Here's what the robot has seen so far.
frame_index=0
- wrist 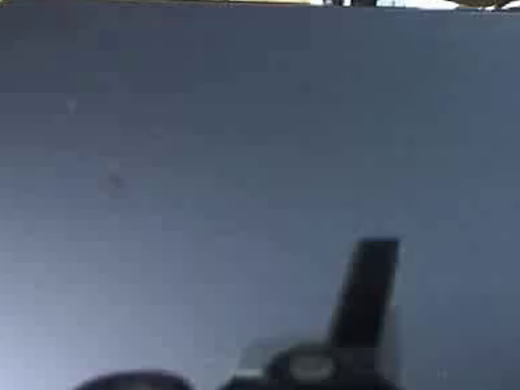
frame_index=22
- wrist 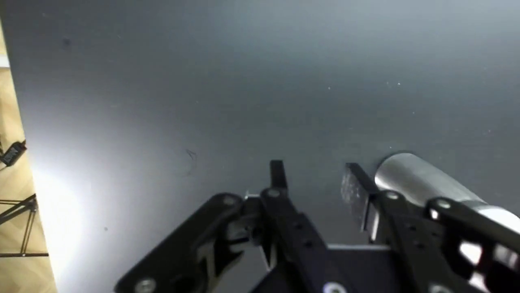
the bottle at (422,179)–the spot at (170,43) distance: 0.466 m
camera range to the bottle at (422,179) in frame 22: 0.439 m
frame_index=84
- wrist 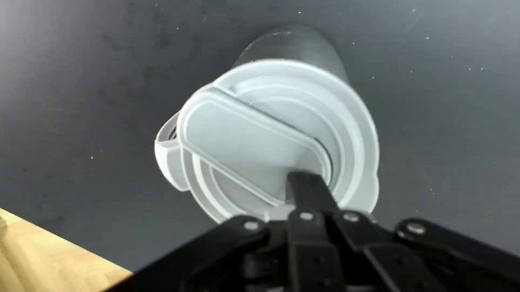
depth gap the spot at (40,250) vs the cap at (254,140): 1.281 m
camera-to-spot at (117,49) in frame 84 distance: 0.409 m
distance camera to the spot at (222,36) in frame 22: 0.516 m
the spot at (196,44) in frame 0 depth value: 0.537 m
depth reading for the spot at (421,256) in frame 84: 0.116 m
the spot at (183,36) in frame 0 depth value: 0.539 m
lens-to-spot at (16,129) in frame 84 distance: 0.451 m
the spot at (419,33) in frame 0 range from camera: 0.495 m
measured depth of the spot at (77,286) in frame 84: 1.508 m
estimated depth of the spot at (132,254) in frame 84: 0.494 m
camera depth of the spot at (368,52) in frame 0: 0.505 m
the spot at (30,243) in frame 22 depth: 1.639 m
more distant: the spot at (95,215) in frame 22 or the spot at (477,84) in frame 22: The spot at (95,215) in frame 22
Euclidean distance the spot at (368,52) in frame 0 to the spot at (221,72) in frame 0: 0.081 m
